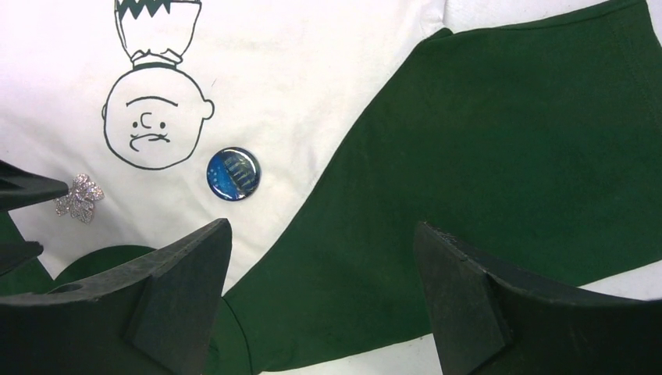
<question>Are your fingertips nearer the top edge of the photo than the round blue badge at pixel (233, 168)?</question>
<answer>No.</answer>
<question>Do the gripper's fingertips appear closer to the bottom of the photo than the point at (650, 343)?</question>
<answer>No.</answer>
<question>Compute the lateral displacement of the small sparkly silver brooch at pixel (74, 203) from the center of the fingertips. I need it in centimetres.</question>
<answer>Should be 22.2 cm left.</answer>
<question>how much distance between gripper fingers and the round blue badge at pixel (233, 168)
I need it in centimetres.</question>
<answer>14.8 cm in a straight line.</answer>
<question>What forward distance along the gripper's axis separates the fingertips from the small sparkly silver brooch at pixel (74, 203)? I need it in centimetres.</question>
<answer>About 9.8 cm along the axis.</answer>
